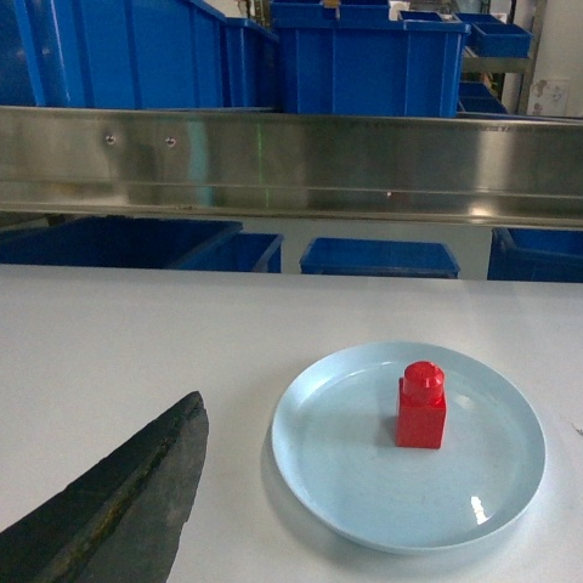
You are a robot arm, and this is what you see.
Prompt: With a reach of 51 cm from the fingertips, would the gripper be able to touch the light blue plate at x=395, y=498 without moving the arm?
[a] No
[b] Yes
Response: [b] Yes

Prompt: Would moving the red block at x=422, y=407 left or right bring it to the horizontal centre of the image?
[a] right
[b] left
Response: [b] left

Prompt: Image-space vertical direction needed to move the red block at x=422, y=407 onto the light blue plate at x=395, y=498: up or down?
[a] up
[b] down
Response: [b] down

